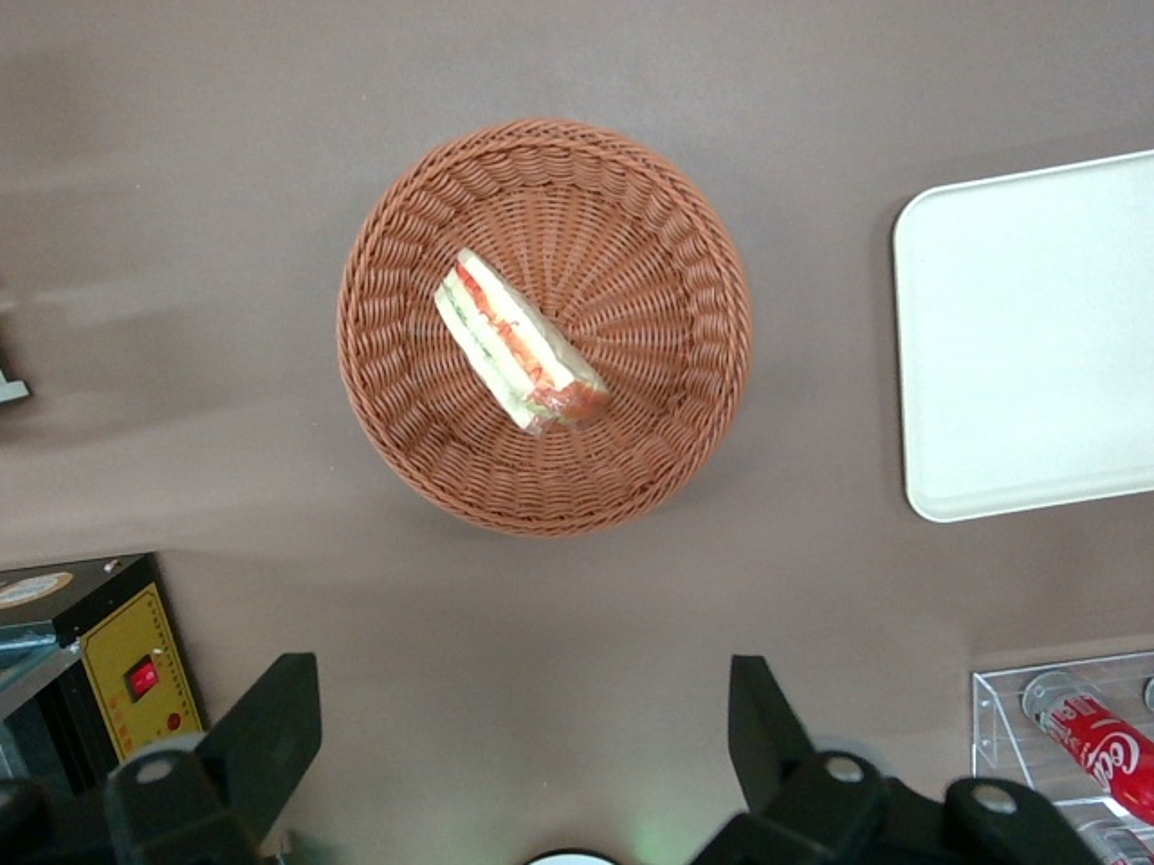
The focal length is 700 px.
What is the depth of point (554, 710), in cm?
63.7
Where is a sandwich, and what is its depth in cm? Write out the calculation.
Pixel: (518, 343)
Endpoints: (477, 378), (542, 318)
Size in pixels = sqrt((542 - 477)**2 + (378 - 318)**2) = 88 px
True size ~ 5.8 cm
Distance = focal length * true size / size in pixels = 700 * 5.8 / 88 = 46.1 cm
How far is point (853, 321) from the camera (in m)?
0.54
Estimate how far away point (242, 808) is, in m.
0.12
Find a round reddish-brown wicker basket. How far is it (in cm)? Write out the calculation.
Pixel: (669, 435)
Endpoints: (397, 181), (691, 475)
Size in pixels = sqrt((691 - 397)**2 + (475 - 181)**2) = 416 px
True size ~ 29.0 cm
Distance = focal length * true size / size in pixels = 700 * 29.0 / 416 = 48.8 cm
